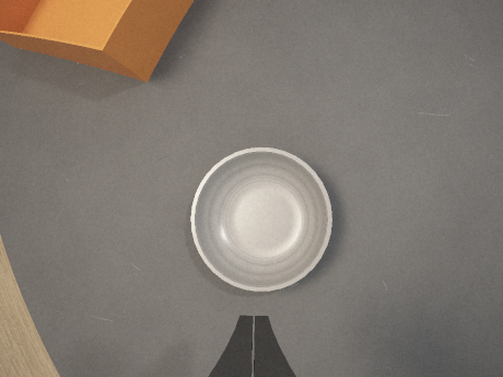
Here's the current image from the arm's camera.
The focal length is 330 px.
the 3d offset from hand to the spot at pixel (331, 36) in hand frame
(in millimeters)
right 64; up 111; forward 206
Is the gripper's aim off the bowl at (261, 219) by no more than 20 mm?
No
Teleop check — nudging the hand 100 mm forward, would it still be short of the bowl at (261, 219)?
Yes
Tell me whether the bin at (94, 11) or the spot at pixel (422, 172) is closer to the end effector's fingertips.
spot at pixel (422, 172)
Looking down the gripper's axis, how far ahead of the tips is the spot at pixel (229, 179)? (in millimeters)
149
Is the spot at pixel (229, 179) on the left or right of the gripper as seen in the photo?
left
